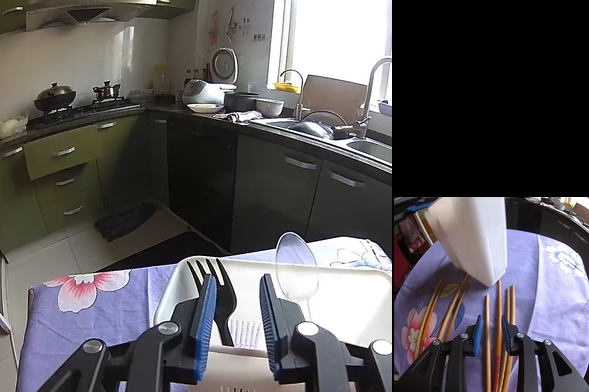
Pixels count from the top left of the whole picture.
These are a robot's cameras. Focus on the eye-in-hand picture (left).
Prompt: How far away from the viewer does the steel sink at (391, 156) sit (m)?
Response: 0.831

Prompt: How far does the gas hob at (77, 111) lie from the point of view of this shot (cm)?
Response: 159.3

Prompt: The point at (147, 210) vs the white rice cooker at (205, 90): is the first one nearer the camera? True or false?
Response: false

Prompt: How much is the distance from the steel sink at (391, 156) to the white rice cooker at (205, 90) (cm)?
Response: 105.9

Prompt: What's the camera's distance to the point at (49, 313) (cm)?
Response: 27.9

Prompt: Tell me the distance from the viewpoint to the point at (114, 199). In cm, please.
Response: 175.7

